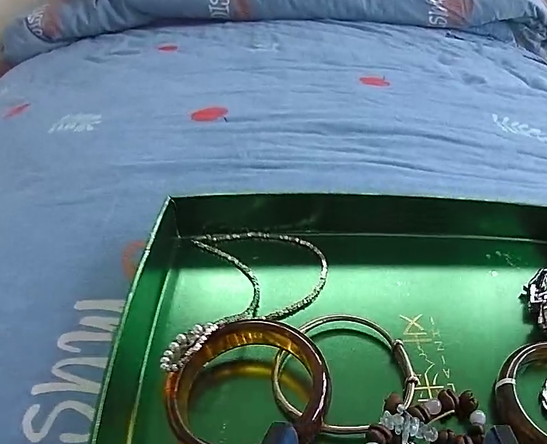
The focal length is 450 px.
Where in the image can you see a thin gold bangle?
(350, 322)

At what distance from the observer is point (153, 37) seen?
3.070 feet

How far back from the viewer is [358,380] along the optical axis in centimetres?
20.4

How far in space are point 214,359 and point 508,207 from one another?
21.7cm

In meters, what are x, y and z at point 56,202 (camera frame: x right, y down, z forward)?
(-0.196, -0.027, 0.367)

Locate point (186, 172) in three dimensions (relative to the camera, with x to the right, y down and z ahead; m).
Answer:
(-0.077, -0.045, 0.384)

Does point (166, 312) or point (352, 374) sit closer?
point (352, 374)

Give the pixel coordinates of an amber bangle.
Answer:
(192, 395)

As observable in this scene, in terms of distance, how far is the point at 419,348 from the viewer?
21.7cm

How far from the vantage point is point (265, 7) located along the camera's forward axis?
3.356 feet

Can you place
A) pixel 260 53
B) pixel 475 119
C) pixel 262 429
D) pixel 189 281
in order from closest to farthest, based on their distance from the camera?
pixel 262 429, pixel 189 281, pixel 475 119, pixel 260 53

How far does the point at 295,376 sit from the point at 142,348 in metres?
0.082

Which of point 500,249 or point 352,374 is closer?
point 352,374

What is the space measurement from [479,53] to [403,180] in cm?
71.2

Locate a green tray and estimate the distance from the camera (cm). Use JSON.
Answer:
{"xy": [380, 207], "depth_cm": 28.5}

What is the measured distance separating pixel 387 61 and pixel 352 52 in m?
0.069

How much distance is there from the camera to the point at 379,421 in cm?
18.3

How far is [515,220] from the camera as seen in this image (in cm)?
28.3

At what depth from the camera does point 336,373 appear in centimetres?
20.8

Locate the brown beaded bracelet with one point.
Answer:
[438,424]

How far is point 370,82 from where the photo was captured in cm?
61.3

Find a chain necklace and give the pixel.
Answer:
(264, 252)
